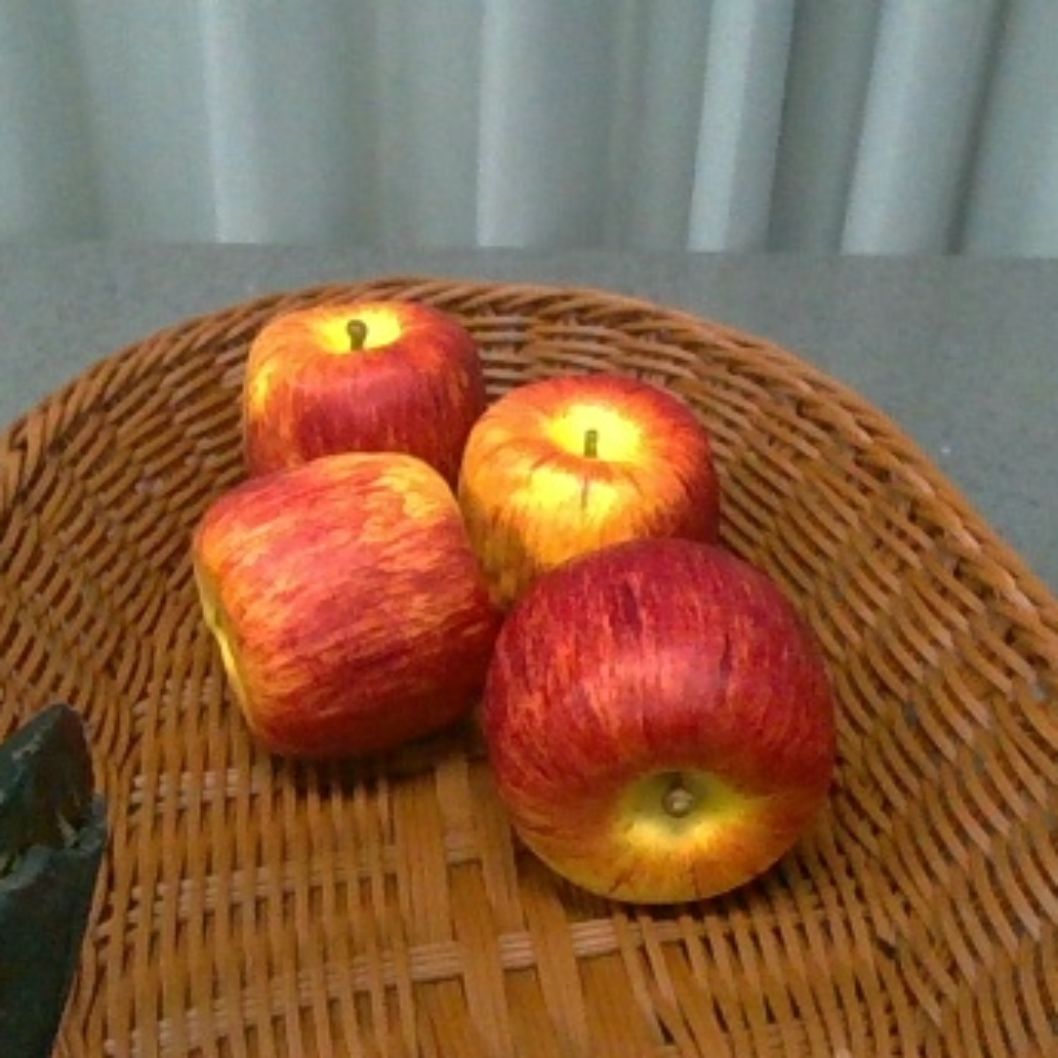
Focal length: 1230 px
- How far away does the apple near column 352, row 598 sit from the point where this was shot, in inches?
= 10.1
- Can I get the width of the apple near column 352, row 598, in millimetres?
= 59
